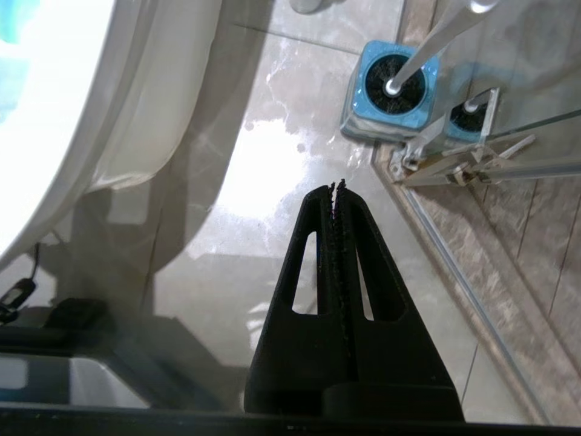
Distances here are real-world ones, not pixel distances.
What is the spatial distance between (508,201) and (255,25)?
53.8 centimetres

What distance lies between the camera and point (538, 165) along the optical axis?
26.8 cm

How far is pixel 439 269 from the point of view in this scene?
67.4 cm

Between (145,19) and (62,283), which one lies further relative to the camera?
(62,283)

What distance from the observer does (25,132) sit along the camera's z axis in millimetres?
283

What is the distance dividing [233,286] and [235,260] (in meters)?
0.048

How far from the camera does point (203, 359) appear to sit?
707mm

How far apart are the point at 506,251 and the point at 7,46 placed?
0.787 meters

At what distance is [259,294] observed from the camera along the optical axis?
2.304 feet

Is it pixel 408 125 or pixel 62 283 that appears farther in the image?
pixel 62 283

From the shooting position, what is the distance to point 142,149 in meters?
0.630

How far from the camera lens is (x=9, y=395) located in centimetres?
45.3

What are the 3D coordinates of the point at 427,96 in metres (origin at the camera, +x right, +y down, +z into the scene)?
(0.180, -0.161, 0.507)

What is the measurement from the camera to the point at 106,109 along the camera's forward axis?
329mm

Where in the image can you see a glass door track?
(480, 163)

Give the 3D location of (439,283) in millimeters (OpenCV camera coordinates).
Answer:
(268, 118, 694)

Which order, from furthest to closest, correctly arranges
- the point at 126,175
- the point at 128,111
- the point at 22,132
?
the point at 126,175, the point at 128,111, the point at 22,132

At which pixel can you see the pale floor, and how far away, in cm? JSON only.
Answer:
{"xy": [267, 169], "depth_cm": 69.0}

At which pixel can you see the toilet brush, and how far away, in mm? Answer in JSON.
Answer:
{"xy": [425, 52], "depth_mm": 373}

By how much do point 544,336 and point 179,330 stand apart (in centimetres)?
65.3
